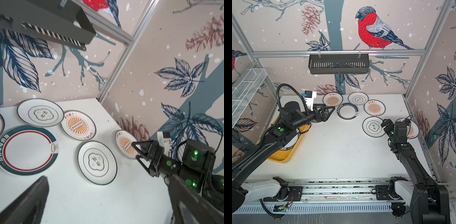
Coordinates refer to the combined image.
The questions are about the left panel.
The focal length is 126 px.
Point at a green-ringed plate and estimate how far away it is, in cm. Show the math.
Position in the image: (27, 150)
Opposite edges: (27, 126), (27, 175)
Size in the image = 175 - 126 = 49 px
Actual size: about 16.8 cm
Depth = focal length * actual size / size in the image = 126 * 16.8 / 49 = 43.2 cm
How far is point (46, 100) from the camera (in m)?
0.606
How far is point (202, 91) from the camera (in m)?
0.557
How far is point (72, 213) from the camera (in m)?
0.365
